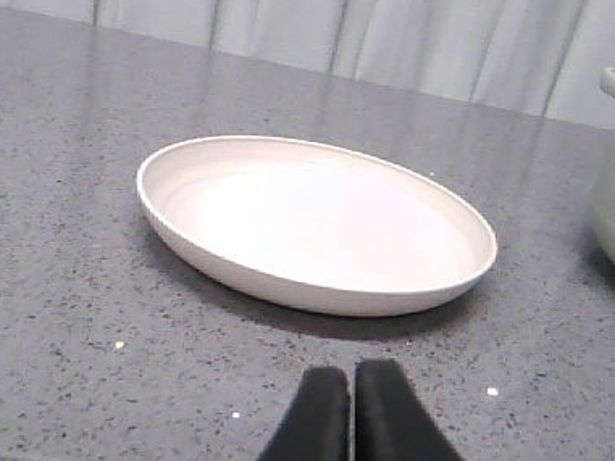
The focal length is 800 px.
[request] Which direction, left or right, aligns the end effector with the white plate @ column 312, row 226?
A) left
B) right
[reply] A)
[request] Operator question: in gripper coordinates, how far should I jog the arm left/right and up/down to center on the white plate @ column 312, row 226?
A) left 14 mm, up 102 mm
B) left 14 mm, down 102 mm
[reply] B)
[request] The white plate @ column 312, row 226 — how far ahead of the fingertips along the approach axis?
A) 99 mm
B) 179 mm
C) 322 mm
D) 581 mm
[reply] C)
